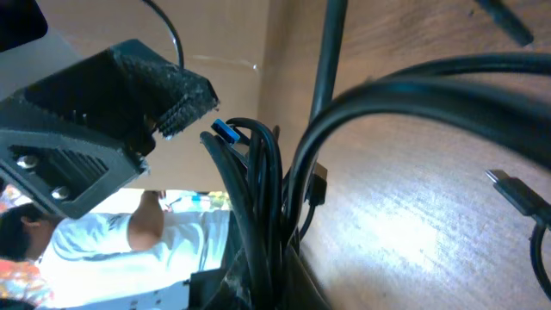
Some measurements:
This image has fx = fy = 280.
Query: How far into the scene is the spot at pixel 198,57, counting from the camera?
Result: 79.2 centimeters
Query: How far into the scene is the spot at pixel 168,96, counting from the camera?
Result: 16.9 centimeters
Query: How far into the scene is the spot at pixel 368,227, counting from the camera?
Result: 28.3 centimeters
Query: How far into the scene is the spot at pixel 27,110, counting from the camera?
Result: 12.6 centimeters
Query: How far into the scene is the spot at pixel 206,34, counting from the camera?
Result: 78.1 centimeters
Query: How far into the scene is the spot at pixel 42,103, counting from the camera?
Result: 14.2 centimeters
